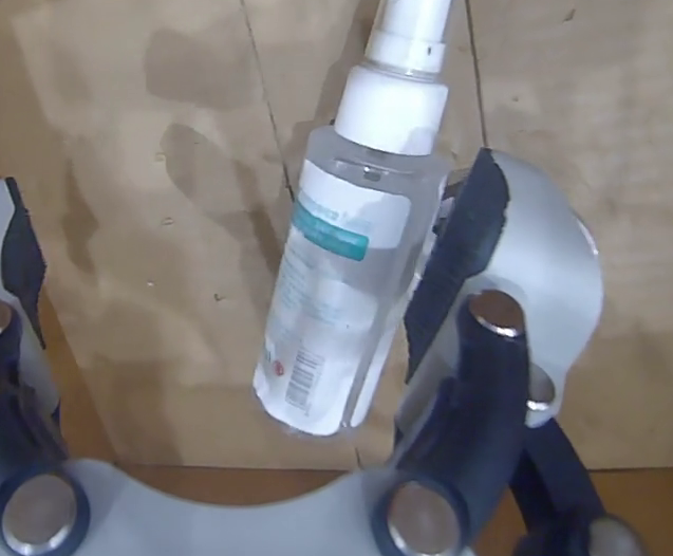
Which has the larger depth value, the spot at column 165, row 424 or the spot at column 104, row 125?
The spot at column 165, row 424 is further.

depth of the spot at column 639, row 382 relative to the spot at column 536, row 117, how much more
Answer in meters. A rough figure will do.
I'd say 0.04 metres.

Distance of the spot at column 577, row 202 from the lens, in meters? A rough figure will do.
Estimated at 0.16 metres.

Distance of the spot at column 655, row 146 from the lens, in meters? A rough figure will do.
The camera is 0.15 metres from the spot at column 655, row 146.

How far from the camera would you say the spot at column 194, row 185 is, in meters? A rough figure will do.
Its depth is about 0.17 metres.

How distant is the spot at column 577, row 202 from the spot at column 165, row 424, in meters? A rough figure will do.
Around 0.18 metres.

